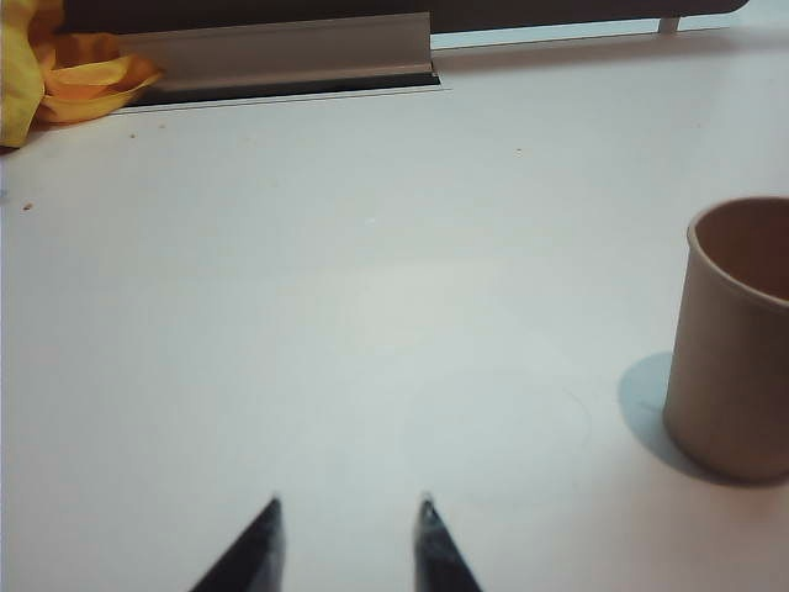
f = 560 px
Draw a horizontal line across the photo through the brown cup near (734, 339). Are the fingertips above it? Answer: No.
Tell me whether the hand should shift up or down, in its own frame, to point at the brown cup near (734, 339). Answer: To aim directly at the brown cup near (734, 339), the end effector must shift, in its own frame, down.
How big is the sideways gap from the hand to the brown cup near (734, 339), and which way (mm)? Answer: For the brown cup near (734, 339): 118 millimetres to the right.
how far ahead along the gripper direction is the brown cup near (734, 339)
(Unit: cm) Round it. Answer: The brown cup near (734, 339) is 9 centimetres ahead.
